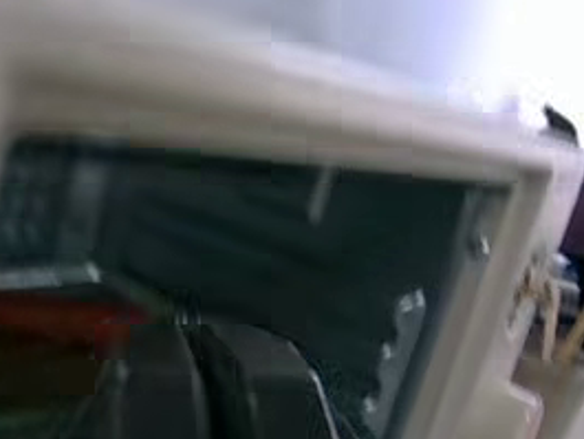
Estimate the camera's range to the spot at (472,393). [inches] 13.4 in
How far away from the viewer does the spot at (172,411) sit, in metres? 0.069 m
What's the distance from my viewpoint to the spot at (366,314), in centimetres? 36.1 cm
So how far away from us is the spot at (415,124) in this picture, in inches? 8.2 in
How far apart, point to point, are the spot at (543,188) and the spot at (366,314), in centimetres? 8.1 cm
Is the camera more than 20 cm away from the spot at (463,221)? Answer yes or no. yes
